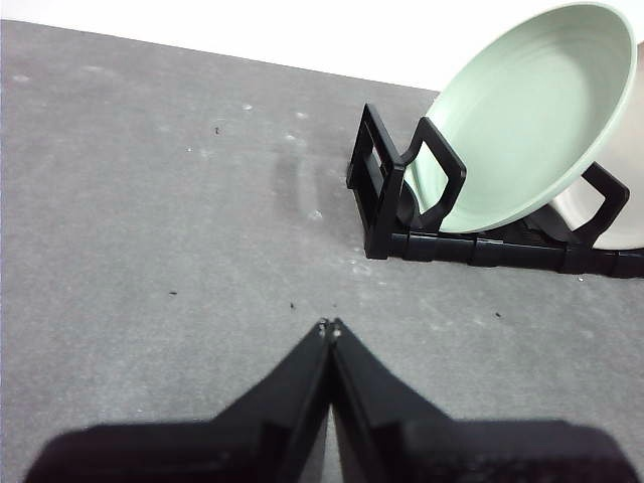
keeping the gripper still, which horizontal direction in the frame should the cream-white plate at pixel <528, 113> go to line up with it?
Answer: Left
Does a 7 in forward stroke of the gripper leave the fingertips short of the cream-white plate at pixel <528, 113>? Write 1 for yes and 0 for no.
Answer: 1
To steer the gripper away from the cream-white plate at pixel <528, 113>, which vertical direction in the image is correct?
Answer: Down
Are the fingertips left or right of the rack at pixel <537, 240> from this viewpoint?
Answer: Left
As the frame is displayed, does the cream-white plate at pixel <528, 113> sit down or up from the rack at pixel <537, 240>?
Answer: Up
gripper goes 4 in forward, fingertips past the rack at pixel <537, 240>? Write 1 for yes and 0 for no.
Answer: 0
